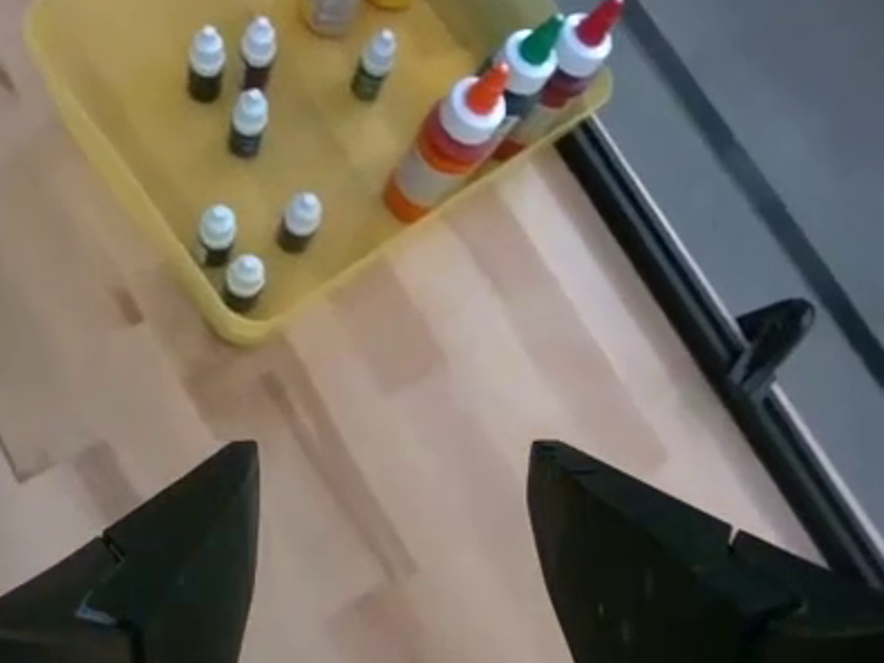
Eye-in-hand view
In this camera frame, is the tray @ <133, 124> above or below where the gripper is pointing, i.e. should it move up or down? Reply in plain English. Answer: In the camera picture, the jaws need to travel toward the tray @ <133, 124> by going up.
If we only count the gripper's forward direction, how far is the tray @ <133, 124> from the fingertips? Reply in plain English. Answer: The approach-axis offset between the TCP and the tray @ <133, 124> is 0.317 m.
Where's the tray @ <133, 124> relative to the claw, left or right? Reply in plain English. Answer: Relative to my fingers, the tray @ <133, 124> is on my left.
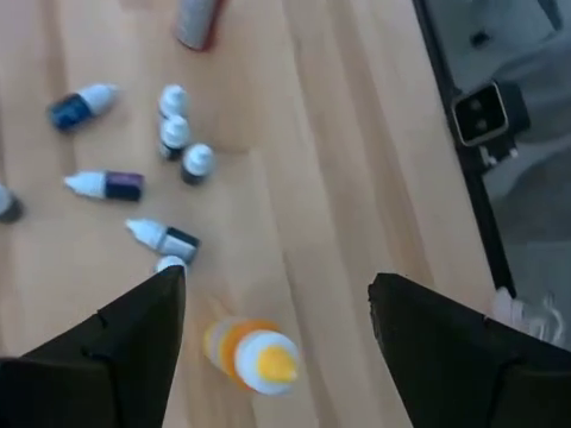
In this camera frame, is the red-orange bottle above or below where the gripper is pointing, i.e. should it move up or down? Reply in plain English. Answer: In the camera picture, the jaws need to travel toward the red-orange bottle by going up.
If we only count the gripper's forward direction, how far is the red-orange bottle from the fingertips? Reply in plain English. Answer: The approach-axis offset between the TCP and the red-orange bottle is 0.201 m.
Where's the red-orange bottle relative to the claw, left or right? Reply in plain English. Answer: Relative to my fingers, the red-orange bottle is on my left.
